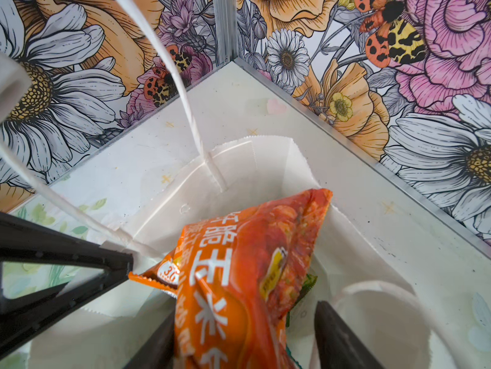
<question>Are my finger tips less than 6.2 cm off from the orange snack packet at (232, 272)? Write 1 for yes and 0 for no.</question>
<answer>1</answer>
